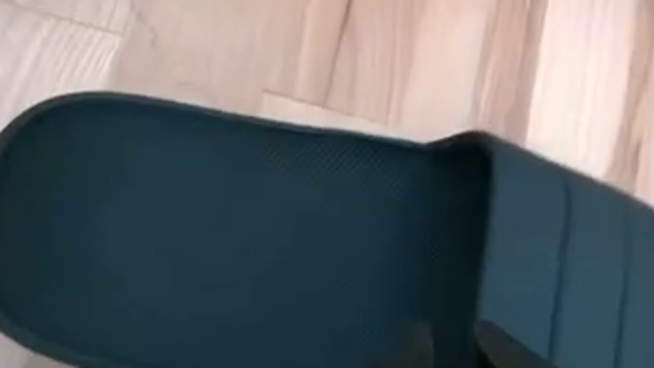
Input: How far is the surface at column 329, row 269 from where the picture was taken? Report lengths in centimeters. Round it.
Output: 17 cm.
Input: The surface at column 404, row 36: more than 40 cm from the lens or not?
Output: No.
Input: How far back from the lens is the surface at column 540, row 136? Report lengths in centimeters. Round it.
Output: 22 cm.
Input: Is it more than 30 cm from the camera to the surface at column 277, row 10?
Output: No.
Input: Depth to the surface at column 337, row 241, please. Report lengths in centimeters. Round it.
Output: 17 cm.
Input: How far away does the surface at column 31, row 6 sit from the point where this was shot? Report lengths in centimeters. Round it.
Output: 20 cm.
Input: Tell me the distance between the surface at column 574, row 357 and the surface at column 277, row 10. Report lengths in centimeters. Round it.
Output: 14 cm.
